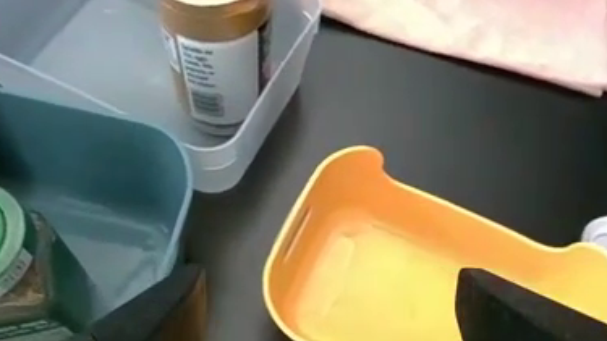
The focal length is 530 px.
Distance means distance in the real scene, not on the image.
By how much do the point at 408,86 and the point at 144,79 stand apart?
17.7cm

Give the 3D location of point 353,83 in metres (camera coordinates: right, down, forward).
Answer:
(0.033, -0.058, 0.360)

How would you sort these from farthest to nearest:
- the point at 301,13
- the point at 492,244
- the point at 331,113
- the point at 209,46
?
the point at 331,113, the point at 301,13, the point at 492,244, the point at 209,46

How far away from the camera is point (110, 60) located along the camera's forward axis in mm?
354

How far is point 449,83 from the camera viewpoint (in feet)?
1.200

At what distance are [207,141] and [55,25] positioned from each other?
142 mm

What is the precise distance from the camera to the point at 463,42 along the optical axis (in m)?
0.377

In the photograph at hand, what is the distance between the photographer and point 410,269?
0.296 metres

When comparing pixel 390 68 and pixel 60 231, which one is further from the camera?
pixel 390 68

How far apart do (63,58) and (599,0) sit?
387 mm

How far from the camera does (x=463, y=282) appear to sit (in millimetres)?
104

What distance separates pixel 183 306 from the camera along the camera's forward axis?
8.6 cm

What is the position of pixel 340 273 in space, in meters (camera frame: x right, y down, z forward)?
(0.020, 0.058, 0.292)

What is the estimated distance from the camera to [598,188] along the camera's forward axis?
1.097 ft

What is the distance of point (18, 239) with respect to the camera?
17.6cm

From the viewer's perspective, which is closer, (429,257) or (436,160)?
(429,257)

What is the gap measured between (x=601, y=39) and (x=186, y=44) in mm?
297
